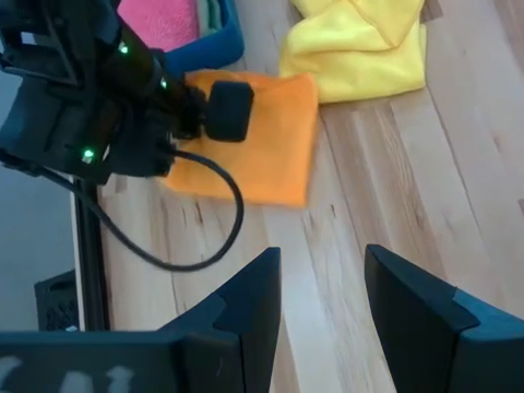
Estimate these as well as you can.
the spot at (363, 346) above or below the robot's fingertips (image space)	Below
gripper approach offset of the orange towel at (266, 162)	0.302 meters
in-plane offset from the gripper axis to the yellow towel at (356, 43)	Right: 0.064 meters, up: 0.086 meters
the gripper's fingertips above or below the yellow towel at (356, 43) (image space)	Below
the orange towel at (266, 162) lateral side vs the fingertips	Left
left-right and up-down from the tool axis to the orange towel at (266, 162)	Left: 0.036 meters, down: 0.042 meters
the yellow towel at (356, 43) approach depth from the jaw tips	0.329 meters
